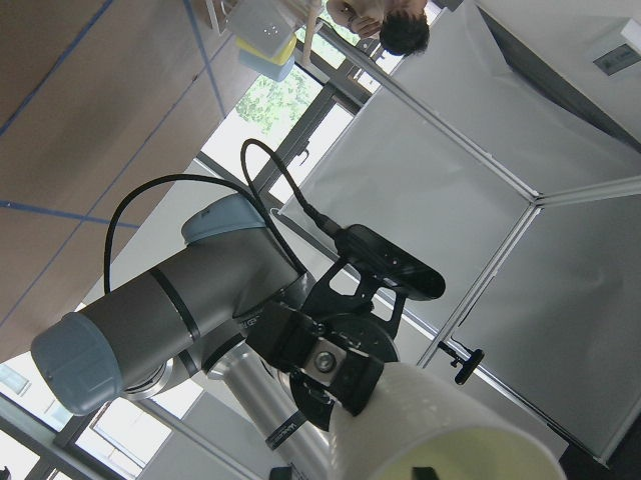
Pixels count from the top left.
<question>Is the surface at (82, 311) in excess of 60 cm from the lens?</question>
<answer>No</answer>
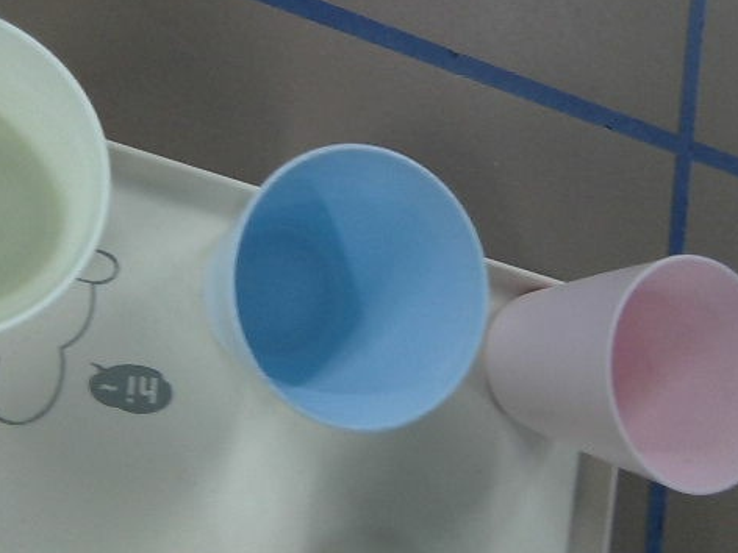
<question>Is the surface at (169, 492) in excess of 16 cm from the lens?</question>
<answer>Yes</answer>
